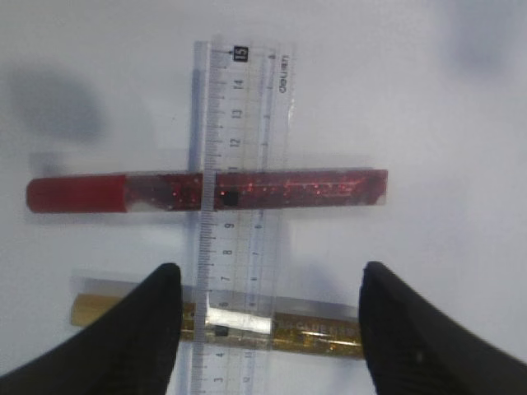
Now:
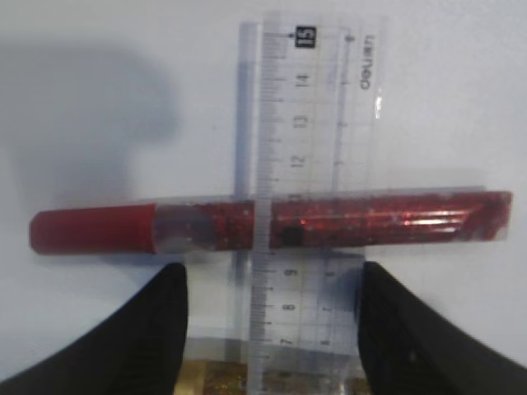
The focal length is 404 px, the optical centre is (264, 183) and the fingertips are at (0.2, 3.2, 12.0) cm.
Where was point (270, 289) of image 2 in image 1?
[214, 238]
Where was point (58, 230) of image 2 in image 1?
[48, 194]
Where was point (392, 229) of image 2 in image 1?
[302, 194]
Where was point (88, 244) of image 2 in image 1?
[73, 203]
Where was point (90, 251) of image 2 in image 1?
[74, 210]
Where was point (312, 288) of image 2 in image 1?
[245, 237]
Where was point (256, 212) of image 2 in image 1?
[204, 180]
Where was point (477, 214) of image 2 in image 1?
[362, 185]
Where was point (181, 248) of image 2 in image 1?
[146, 208]
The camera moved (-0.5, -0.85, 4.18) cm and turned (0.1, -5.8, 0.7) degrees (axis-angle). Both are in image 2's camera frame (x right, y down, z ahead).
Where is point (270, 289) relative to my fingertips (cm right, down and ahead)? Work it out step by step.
In image 1: (214, 238)
Lens distortion: small
Without the rotation = (214, 238) rotated by (-0.1, 5.8, -0.7) degrees = (256, 239)
Shift in y = 239 - 289 = -50 px
Pixels from centre = 239 - 183 = 56 px
Depth = (focal length * move down - pixels from centre * move ahead) / shift = (404 * (-0.85) - 56 * 4.18) / (-50) = (-343.4 - 234.08) / (-50) = -577.48 / (-50) = 11.5 cm
Right of the camera = (x - centre x) * depth / focal length = (270 - 264) * 11.5 / 404 = 0.2 cm
Down from the camera = (y - centre y) * depth / focal length = (289 - 183) * 11.5 / 404 = 3.0 cm
From the fingertips = (right, down, depth) - fingertips = (0.2, 3.0, 11.5) - (0.2, 3.2, 12.0) = (0.0, -0.2, -0.5) cm
Between the fingers? yes
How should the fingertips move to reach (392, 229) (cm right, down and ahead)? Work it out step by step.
In image 1: (302, 194)
Lens distortion: small
Without the rotation = (302, 194) rotated by (-0.1, 5.8, -0.7) degrees = (344, 194)
Shift in x = 344 - 392 = -48 px
Pixels from centre = 344 - 264 = 80 px
Depth = (focal length * move right - pixels from centre * move ahead) / shift = (404 * (-0.5) - 80 * 4.18) / (-48) = (-202 - 334.4) / (-48) = -536.4 / (-48) = 11.2 cm
Right of the camera = (x - centre x) * depth / focal length = (392 - 264) * 11.2 / 404 = 3.5 cm
Down from the camera = (y - centre y) * depth / focal length = (229 - 183) * 11.2 / 404 = 1.3 cm
From the fingertips = (right, down, depth) - fingertips = (3.5, 1.3, 11.2) - (0.2, 3.2, 12.0) = (3.3, -1.9, -0.8) cm
Between the fingers? no
